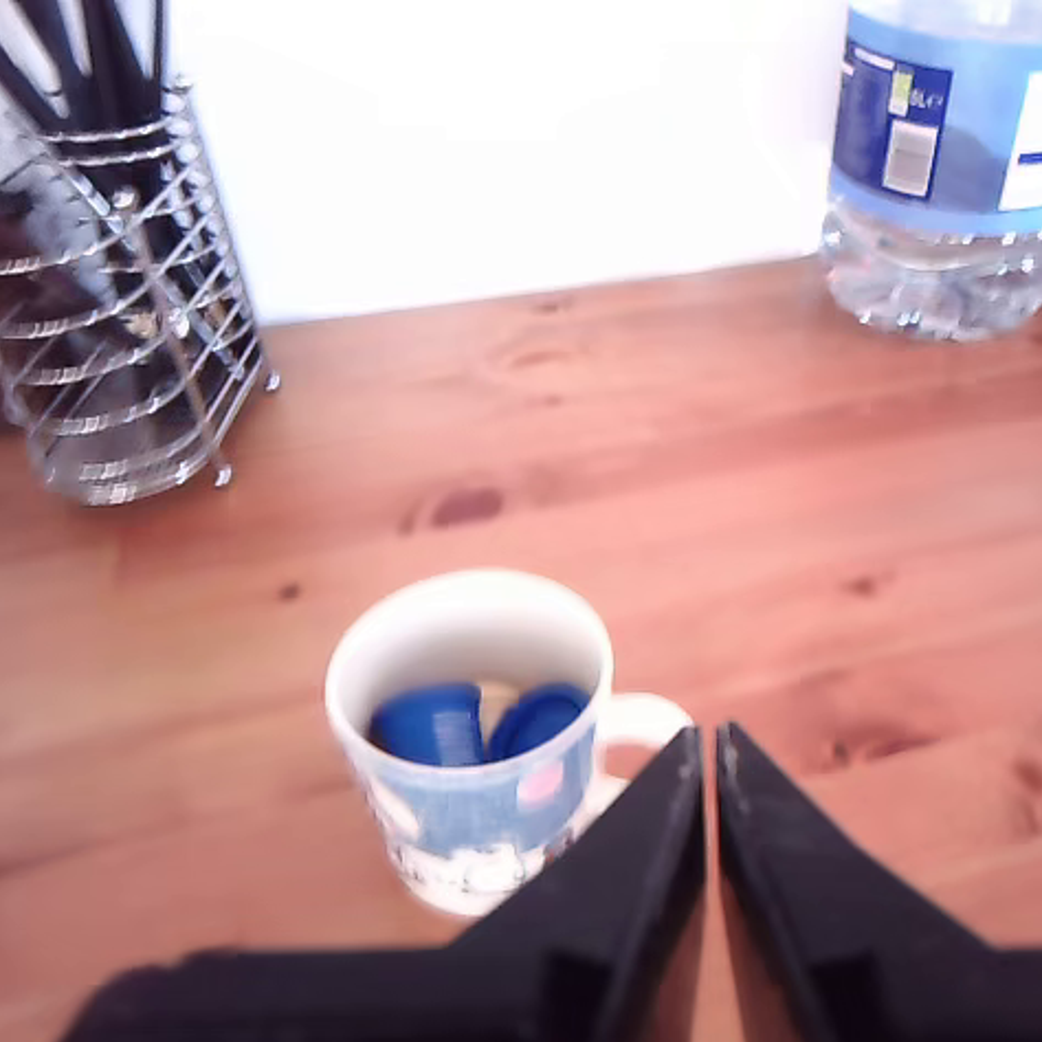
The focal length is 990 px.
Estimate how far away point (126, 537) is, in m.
0.461
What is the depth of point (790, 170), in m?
0.681
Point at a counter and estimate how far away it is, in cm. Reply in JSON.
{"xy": [900, 594], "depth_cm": 44.2}
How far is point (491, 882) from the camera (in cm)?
30.5
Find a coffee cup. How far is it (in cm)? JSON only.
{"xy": [478, 748], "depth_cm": 30.4}
